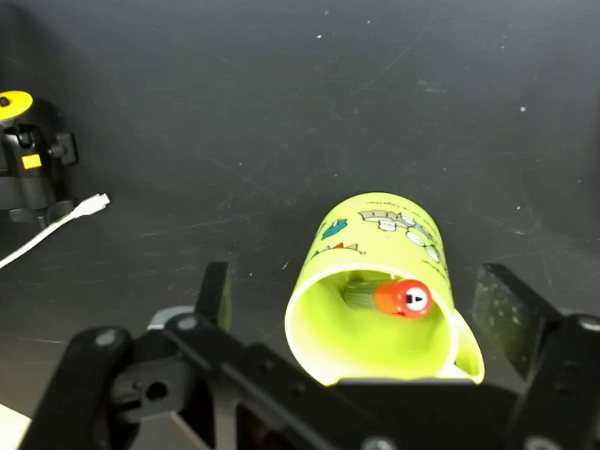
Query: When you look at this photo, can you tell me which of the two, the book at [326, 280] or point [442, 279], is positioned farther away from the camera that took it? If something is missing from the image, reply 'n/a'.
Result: n/a
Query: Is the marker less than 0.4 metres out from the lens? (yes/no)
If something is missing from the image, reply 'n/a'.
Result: Yes
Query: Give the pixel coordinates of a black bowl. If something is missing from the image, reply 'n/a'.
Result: n/a
